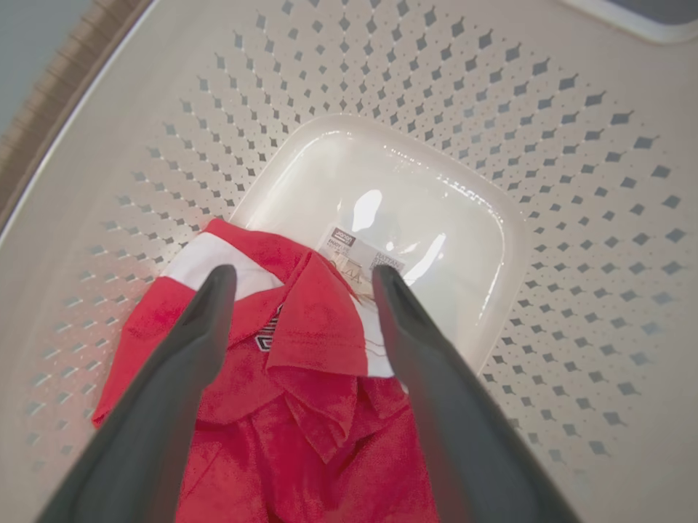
Out of the surface at x=98, y=292 and the surface at x=634, y=118, which one is the farther away?
Answer:
surface at x=98, y=292
So how far away from us is the clothing at x=315, y=334 in this picture, in mm?
Answer:
171
Who's farther from the camera here, the surface at x=388, y=73 or the surface at x=419, y=249?
Answer:
surface at x=419, y=249
